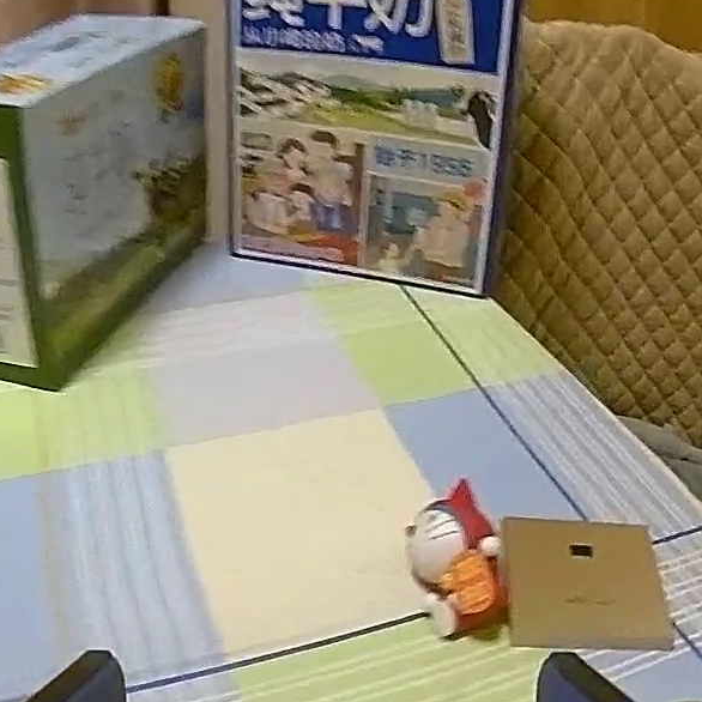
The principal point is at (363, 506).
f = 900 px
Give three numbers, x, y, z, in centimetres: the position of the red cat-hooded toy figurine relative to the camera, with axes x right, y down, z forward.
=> (5.8, 4.8, 43.7)
